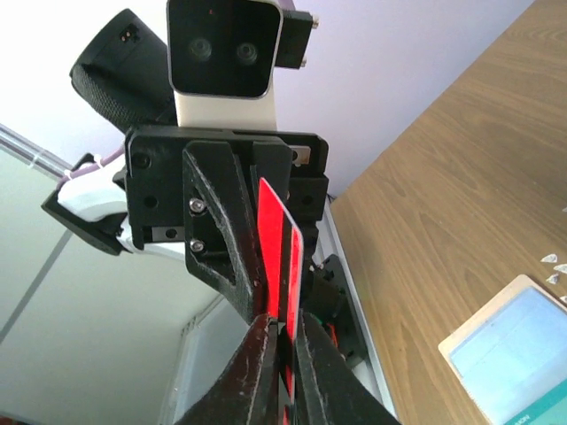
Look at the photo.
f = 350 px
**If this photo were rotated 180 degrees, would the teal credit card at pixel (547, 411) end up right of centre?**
No.

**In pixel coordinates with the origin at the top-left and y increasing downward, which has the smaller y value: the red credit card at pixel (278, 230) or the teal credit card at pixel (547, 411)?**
The red credit card.

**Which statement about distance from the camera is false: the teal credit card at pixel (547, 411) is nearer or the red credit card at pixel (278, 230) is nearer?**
The teal credit card is nearer.

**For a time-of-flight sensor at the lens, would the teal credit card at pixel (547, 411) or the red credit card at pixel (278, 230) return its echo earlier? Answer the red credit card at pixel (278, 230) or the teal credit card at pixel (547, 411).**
The red credit card.

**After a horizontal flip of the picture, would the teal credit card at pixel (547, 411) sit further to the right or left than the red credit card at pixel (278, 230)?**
Left.

